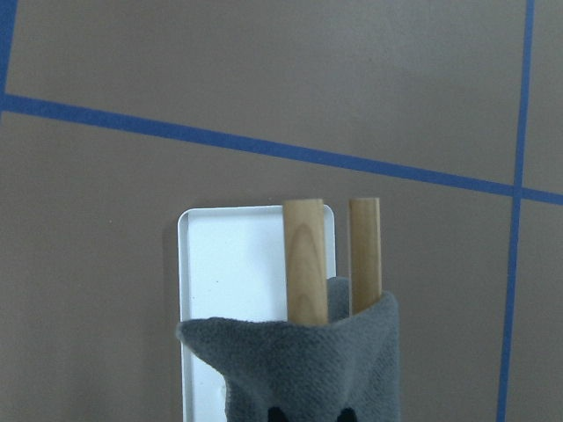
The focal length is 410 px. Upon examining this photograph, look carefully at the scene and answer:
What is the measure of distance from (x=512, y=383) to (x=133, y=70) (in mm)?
392

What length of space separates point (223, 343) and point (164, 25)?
21.0 centimetres

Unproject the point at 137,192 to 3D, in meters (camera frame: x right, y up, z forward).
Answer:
(-0.088, 0.013, 0.250)

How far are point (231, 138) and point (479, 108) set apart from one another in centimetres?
22.0

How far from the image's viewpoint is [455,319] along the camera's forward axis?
0.336 metres

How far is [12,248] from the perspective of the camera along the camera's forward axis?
227 mm

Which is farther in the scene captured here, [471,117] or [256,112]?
[471,117]

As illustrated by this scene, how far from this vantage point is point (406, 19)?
0.324 metres

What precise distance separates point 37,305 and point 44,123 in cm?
10.4

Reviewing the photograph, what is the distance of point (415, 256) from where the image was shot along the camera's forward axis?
0.323 meters

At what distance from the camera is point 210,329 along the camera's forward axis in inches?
5.60

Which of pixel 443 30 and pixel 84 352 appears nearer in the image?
pixel 84 352

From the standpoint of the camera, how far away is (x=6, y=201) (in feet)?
0.741

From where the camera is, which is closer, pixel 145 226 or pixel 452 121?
pixel 145 226

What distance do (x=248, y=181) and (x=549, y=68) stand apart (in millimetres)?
313

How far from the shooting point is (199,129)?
0.866 feet

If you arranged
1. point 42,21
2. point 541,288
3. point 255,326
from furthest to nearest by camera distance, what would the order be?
point 541,288 → point 42,21 → point 255,326

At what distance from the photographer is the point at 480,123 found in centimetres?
34.9

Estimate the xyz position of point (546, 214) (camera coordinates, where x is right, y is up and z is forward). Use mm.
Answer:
(244, -1, 376)

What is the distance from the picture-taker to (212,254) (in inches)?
10.41

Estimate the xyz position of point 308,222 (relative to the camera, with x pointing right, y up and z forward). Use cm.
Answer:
(0.9, -0.3, 14.6)

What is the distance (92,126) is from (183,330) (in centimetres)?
14.8

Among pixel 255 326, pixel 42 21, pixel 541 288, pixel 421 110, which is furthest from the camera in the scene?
pixel 541 288
